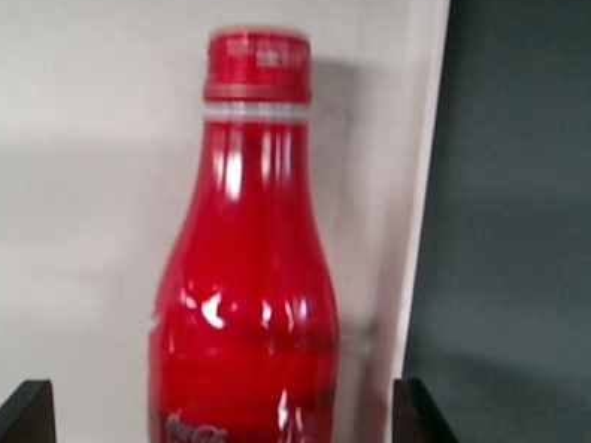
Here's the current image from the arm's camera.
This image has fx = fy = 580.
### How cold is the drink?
The photo can't show how cold it is.

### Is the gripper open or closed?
It's open.

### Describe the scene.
A shiny red Coca-Cola bottle with a red cap is in front of a pale, plain surface. A dark grey area runs down the right side. Two dark gripper fingertips show at the bottom edge, one on each side of the bottle.

### Range to pixel (x=330, y=172)?
I'd estimate 18.6cm.

